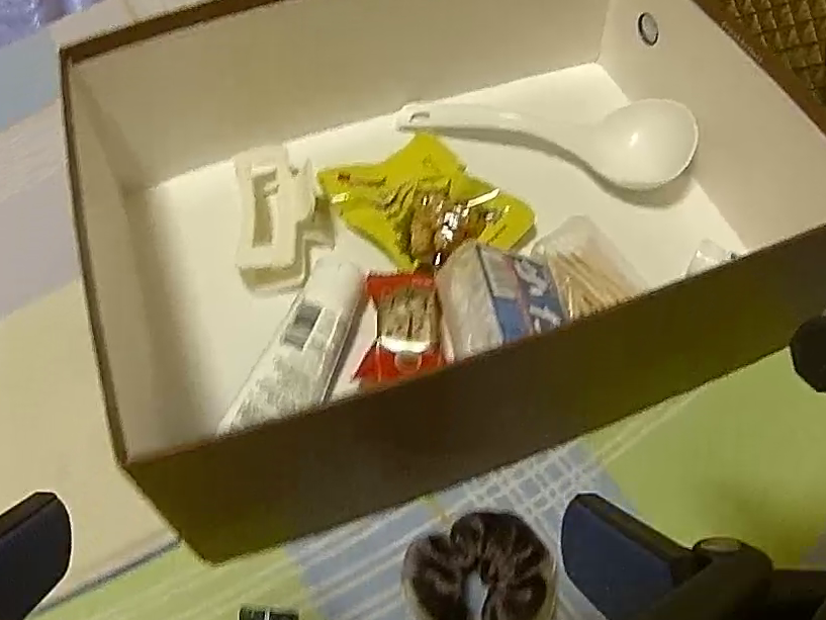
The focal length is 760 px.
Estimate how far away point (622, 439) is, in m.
0.338
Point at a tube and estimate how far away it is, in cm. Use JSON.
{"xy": [300, 351], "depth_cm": 35.0}
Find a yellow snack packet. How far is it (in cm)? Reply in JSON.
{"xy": [422, 199], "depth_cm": 40.5}
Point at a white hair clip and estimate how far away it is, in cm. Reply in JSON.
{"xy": [265, 219], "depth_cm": 40.4}
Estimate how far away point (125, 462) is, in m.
0.228
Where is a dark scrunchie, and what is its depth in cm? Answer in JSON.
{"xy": [477, 579], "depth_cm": 28.3}
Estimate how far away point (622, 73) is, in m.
0.459
